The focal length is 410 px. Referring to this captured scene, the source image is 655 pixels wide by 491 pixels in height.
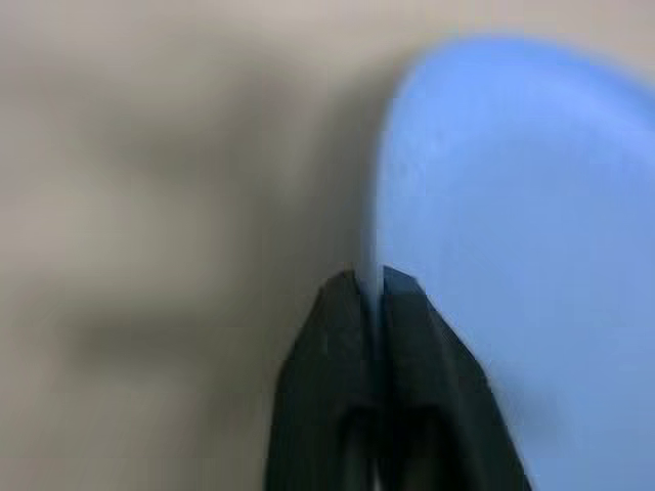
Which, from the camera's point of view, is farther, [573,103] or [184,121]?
[573,103]

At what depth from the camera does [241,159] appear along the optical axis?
110 millimetres

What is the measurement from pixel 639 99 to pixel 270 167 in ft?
0.54

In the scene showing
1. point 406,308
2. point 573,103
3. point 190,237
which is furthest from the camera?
point 573,103

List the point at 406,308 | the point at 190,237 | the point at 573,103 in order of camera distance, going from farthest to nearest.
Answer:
the point at 573,103 > the point at 190,237 > the point at 406,308

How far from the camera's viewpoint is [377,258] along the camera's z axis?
9.9cm

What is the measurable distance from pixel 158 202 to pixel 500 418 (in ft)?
0.28

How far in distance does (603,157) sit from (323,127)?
0.411 feet

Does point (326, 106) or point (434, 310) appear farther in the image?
point (326, 106)

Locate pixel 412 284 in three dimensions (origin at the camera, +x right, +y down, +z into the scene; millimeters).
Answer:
(18, 8, 84)

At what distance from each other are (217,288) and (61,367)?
3.5cm

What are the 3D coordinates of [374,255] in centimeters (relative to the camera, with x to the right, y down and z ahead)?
(1.2, 0.2, 10.0)

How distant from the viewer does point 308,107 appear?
121 millimetres

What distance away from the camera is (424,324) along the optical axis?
0.235 ft

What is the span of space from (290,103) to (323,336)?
3.06 inches

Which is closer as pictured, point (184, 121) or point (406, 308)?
point (406, 308)

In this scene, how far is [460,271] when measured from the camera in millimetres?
121

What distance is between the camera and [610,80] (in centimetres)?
16.6

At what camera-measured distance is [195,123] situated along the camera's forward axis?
110 millimetres

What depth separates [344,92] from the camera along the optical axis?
0.411 ft

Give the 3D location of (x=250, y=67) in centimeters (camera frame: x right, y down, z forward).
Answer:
(-2.3, -5.4, 12.1)

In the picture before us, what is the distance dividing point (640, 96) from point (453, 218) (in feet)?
0.39

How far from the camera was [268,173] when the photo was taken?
0.11 metres
